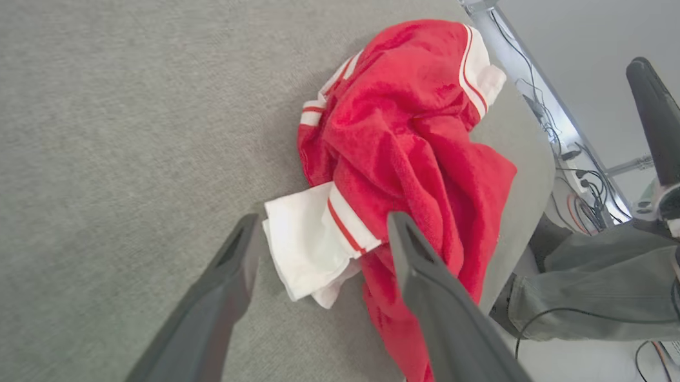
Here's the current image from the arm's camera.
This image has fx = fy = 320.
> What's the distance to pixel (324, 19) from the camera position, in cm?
Approximately 29.6 cm
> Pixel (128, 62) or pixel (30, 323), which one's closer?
Pixel (30, 323)
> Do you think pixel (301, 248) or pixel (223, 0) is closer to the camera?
Pixel (301, 248)
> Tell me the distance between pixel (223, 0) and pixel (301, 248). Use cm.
Approximately 20.8 cm
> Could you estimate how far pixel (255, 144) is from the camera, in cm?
Approximately 21.3 cm
